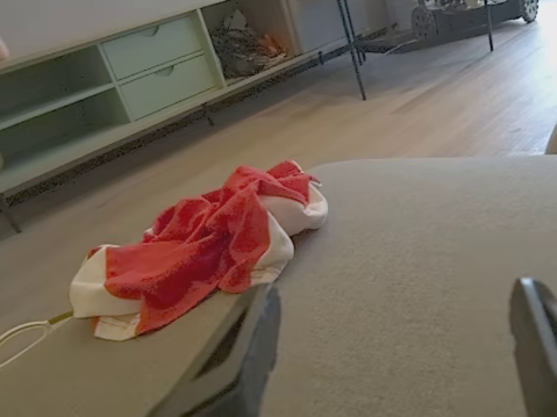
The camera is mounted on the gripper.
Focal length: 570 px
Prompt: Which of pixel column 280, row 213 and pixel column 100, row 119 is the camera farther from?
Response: Pixel column 100, row 119

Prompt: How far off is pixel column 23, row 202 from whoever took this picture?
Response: Roughly 245.8 cm

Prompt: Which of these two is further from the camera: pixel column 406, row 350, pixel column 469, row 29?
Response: Pixel column 469, row 29

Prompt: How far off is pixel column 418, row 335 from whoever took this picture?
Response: Roughly 30.8 cm

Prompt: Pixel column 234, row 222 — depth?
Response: Roughly 43.9 cm

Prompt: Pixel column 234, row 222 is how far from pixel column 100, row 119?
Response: Roughly 213.0 cm

